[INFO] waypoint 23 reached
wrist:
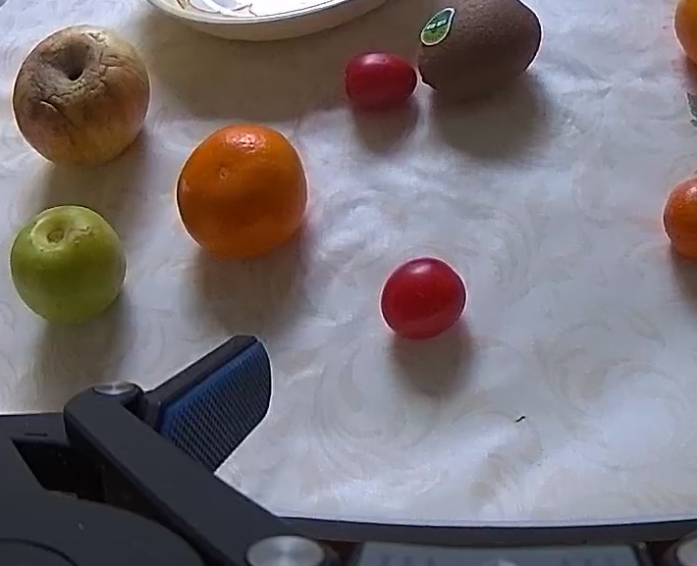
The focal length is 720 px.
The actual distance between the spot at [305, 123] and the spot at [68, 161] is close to 12.0 cm.
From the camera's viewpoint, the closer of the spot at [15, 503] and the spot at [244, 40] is the spot at [15, 503].
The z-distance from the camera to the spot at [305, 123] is 35.1 cm.
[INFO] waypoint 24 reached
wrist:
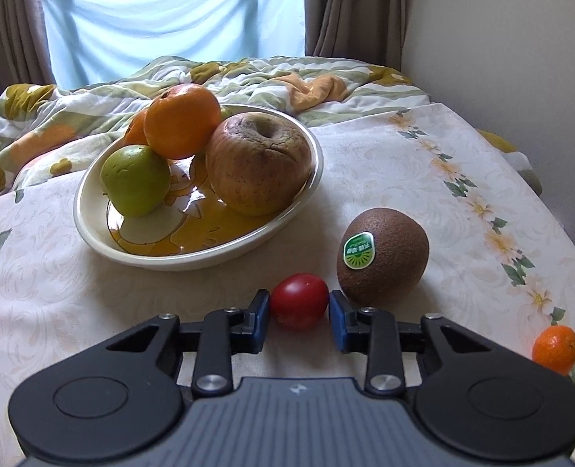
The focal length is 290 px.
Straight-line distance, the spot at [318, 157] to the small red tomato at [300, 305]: 11.7 cm.
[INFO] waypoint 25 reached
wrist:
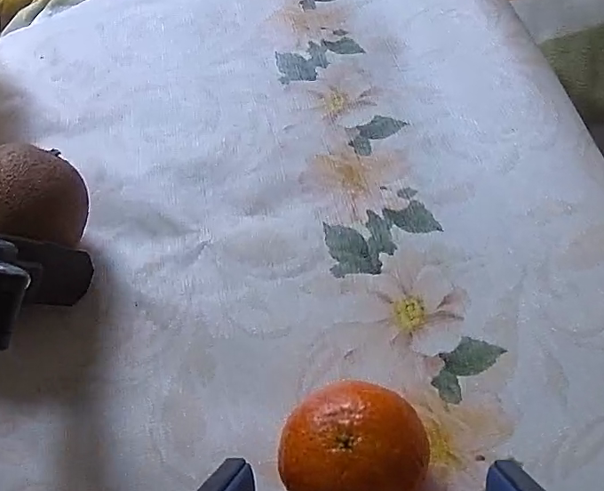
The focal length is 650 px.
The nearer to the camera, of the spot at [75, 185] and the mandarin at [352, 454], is the mandarin at [352, 454].
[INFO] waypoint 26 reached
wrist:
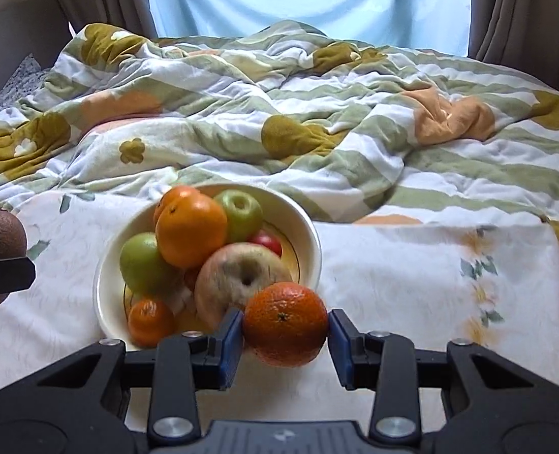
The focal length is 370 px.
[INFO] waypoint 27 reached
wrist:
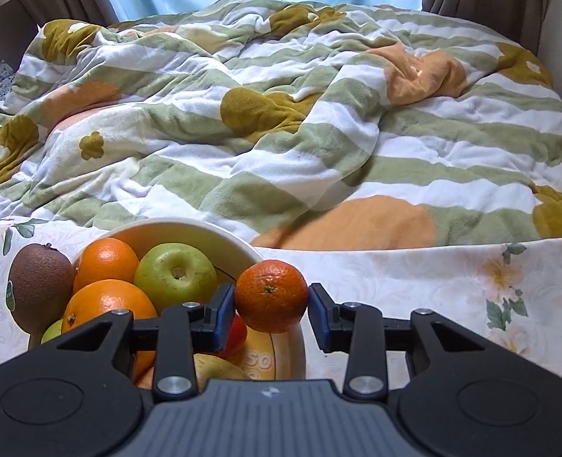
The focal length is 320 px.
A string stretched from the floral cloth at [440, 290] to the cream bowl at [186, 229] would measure 17.8 cm.
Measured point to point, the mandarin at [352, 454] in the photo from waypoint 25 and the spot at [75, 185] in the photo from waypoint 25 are 12.5 cm apart.
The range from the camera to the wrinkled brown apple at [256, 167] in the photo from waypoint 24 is 16.2 cm.
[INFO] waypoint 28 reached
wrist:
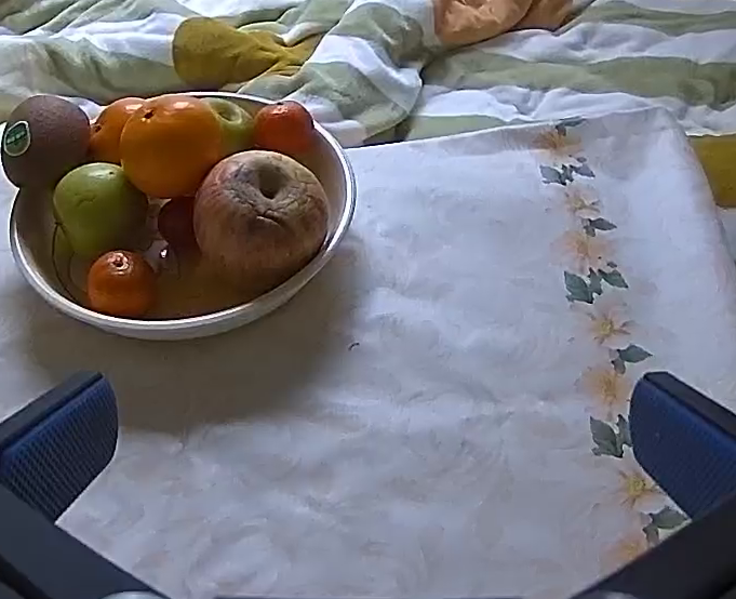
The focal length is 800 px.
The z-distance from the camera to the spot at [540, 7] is 96.3 cm.
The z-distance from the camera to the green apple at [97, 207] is 40.8 cm.
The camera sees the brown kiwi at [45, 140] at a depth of 41.5 cm.
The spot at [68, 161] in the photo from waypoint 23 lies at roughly 33.5 cm from the camera.
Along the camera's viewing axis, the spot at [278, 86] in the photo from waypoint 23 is 36.5 cm out.
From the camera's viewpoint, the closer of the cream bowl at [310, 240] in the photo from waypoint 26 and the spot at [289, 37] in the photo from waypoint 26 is the cream bowl at [310, 240] in the photo from waypoint 26.
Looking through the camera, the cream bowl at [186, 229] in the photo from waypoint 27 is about 21.3 cm away.
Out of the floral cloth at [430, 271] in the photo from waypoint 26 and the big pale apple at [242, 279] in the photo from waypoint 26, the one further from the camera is the floral cloth.
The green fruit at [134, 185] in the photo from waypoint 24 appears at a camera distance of 17.8 cm.
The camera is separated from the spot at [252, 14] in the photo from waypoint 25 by 29.2 cm.
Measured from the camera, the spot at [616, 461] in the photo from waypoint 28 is 36.3 cm away.
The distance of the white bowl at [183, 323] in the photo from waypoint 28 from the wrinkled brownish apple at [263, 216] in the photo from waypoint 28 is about 6.4 cm.
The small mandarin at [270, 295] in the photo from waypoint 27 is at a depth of 12.4 cm.
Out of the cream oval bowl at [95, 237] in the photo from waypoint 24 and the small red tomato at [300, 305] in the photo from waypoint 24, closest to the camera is the small red tomato.
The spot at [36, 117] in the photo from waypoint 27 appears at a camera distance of 66.1 cm.
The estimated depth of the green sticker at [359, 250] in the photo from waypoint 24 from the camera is 15.0 cm.
